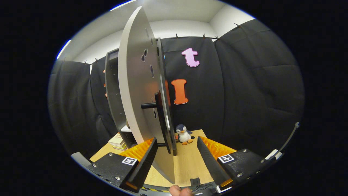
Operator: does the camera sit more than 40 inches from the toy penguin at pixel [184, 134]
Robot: no
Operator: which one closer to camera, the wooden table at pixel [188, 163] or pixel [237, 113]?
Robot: The wooden table at pixel [188, 163] sits closer.
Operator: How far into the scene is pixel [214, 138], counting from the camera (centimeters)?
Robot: I'd estimate 103.2 centimeters.
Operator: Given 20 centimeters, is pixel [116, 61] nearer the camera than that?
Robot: no
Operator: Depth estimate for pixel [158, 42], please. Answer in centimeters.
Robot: That's 37.4 centimeters.
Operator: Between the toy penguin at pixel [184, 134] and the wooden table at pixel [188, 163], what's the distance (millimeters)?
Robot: About 298 millimeters apart.
